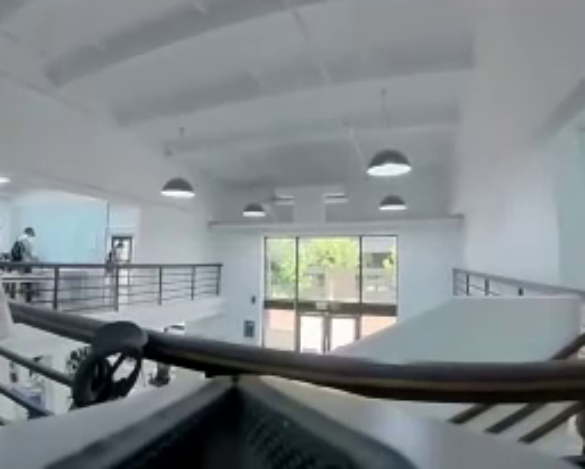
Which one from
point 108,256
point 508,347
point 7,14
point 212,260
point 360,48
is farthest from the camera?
point 212,260

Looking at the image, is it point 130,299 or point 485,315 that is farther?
point 130,299

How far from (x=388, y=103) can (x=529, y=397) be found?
5073mm

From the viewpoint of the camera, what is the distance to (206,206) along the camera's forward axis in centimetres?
622.9

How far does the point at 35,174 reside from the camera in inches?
159.77

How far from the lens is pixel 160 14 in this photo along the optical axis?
3.11 meters

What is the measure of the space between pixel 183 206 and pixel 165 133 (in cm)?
134.6

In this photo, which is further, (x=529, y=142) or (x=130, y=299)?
(x=130, y=299)

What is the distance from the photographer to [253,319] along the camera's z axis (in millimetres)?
6355

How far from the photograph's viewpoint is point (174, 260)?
576.6cm

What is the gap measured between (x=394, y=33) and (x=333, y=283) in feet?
14.35

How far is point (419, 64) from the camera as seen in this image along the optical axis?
399.7 centimetres

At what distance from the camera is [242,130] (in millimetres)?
5796

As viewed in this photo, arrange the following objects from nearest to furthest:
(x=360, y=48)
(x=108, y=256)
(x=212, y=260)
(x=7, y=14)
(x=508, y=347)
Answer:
(x=508, y=347) < (x=7, y=14) < (x=360, y=48) < (x=108, y=256) < (x=212, y=260)

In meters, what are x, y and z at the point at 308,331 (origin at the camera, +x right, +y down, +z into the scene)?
(0.321, 1.846, 6.539)

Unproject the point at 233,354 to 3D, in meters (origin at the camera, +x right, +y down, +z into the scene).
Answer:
(-0.139, 0.292, 0.811)

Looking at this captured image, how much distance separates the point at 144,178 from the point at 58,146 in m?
1.52

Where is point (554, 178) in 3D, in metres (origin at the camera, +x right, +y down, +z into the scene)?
(2.287, -0.440, 2.671)

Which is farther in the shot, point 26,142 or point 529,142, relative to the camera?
point 26,142

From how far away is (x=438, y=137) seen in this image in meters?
5.78

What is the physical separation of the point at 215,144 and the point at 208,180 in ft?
2.55

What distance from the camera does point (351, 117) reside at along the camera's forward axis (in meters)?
5.41

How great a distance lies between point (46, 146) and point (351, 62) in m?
4.51
